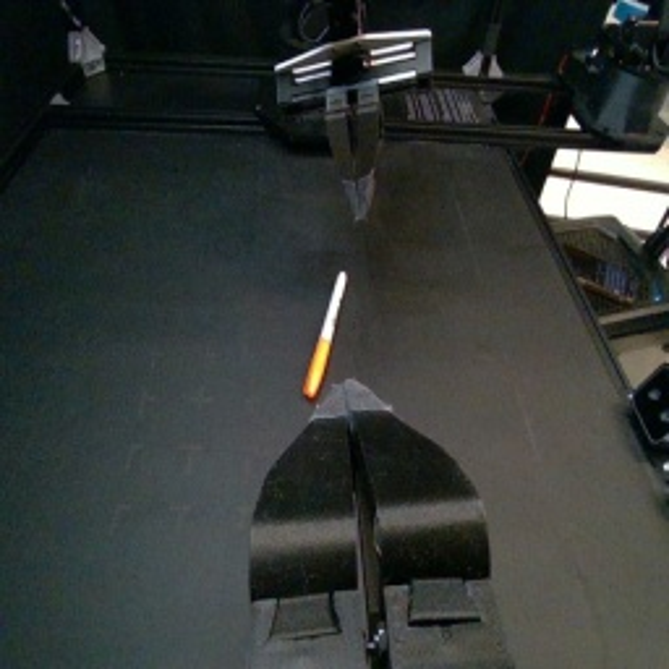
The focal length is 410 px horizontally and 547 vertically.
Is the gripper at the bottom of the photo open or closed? It is closed, with its fingertips together.
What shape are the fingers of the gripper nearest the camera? They are broad and curved, narrowing to a point at the tips.
Checking: how far is the point at (233, 48) from my camera right now? Tell me briefly. Maybe 78.2 cm.
Which one is less deep in the scene, the pen @ (325, 335) or the point at (126, 197)? Tell me briefly. The pen @ (325, 335) is closer.
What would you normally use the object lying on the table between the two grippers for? Writing or drawing
please estimate depth for the point at (142, 584)
Tell me briefly. About 29.6 cm from the camera.
